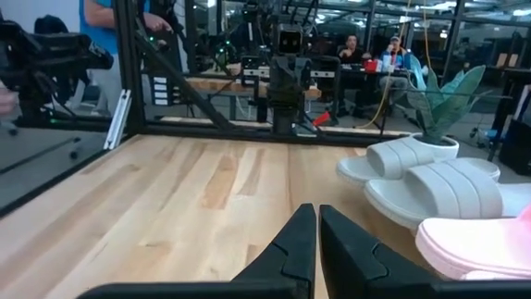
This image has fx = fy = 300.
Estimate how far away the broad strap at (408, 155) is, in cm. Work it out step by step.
Actual size ≈ 9.0 cm
Edges: (370, 165), (430, 151)
Size in pixels = √((430 - 370)² + (165 - 151)²) = 62 px
Distance from the camera = focal length · actual size / size in pixels = 300 · 9.0 / 62 = 43.5 cm
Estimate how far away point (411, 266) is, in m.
0.065
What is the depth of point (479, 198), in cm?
33.7
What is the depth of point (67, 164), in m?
0.555
